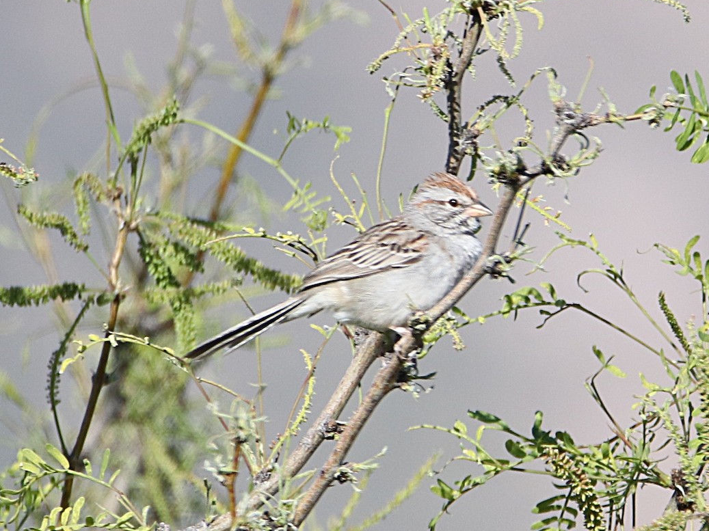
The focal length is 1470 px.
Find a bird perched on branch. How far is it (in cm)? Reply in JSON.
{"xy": [385, 268], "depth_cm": 61.8}
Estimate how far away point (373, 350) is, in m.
0.43
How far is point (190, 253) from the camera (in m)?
0.41
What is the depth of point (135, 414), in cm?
45.6
